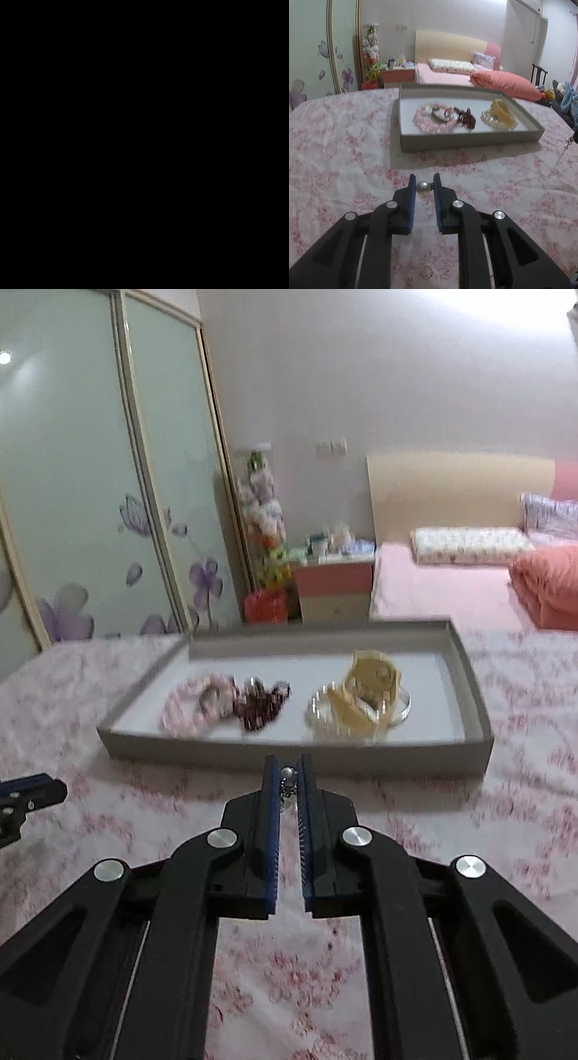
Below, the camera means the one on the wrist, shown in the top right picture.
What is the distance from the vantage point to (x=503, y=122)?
0.27m

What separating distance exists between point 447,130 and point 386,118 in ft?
0.41

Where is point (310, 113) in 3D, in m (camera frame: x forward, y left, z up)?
(0.266, 0.351, 0.090)

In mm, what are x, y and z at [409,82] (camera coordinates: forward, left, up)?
(1760, 322, 880)

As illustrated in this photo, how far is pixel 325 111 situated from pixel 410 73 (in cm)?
165.8

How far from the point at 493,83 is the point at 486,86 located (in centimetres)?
11.9

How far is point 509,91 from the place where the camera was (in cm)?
106.6

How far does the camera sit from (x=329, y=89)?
3.214ft

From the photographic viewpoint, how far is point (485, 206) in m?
0.15

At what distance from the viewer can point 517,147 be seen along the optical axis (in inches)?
9.52

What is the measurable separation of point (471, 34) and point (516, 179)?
2395mm

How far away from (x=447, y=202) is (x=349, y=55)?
201.2cm

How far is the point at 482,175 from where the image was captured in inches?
7.39

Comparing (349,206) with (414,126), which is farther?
(414,126)

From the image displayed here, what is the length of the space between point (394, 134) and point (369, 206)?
133mm

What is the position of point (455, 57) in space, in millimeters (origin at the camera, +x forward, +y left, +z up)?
(1839, -371, 1369)

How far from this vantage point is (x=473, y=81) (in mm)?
1396

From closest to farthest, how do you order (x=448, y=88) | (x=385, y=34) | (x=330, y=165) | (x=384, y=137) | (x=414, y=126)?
(x=330, y=165) < (x=384, y=137) < (x=414, y=126) < (x=448, y=88) < (x=385, y=34)

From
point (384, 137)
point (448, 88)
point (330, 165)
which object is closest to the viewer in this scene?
point (330, 165)

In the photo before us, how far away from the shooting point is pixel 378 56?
62.22 inches

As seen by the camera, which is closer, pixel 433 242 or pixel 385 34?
pixel 433 242

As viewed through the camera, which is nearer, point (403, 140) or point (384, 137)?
point (403, 140)

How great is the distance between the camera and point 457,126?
26.5 centimetres
